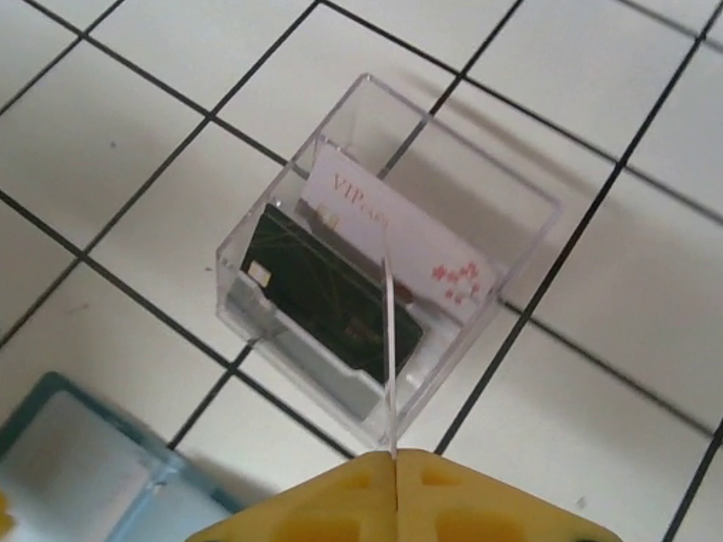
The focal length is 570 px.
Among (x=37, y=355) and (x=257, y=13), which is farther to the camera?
(x=257, y=13)

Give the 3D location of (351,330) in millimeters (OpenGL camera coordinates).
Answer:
(-4, -24, -229)

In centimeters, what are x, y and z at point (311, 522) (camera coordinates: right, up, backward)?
(-0.6, -3.1, -7.0)

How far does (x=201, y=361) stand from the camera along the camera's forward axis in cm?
26.8

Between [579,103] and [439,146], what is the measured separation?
82 millimetres

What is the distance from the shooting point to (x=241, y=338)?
0.27 meters

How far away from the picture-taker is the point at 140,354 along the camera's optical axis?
0.27 metres

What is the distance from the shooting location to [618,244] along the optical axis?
27.6 cm

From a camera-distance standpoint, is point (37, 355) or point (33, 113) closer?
point (37, 355)

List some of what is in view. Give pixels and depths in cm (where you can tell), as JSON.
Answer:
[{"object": "clear box", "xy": [498, 198]}, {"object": "dark card", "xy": [341, 298], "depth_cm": 23.1}, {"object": "white card", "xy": [405, 234], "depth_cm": 23.2}, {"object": "thin card", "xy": [388, 355]}]

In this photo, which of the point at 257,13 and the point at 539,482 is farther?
the point at 257,13

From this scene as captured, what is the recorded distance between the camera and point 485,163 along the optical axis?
295mm

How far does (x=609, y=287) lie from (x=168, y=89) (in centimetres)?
26.0

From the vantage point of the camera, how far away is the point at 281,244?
0.23 metres

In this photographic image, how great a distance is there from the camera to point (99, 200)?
299 millimetres

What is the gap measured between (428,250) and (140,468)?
0.16 metres

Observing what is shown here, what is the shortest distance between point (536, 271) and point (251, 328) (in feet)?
0.46

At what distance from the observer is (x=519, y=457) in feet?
0.81
